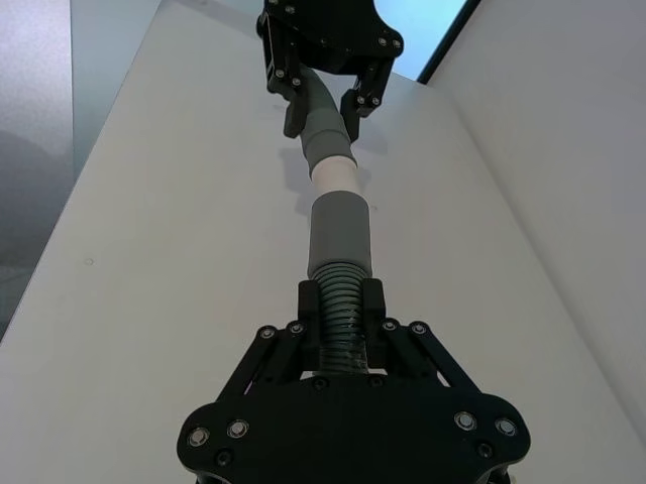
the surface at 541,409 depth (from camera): 12.6 inches.
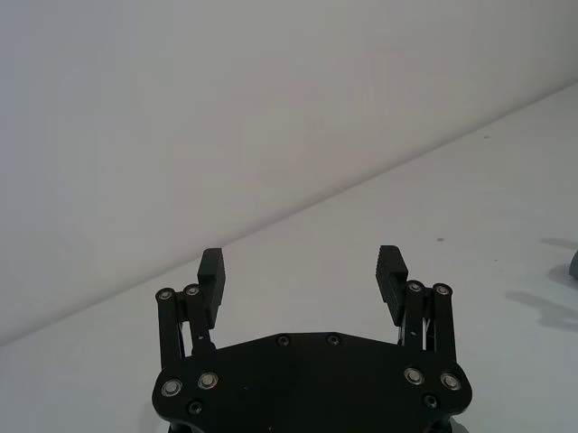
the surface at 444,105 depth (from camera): 19.8 inches.
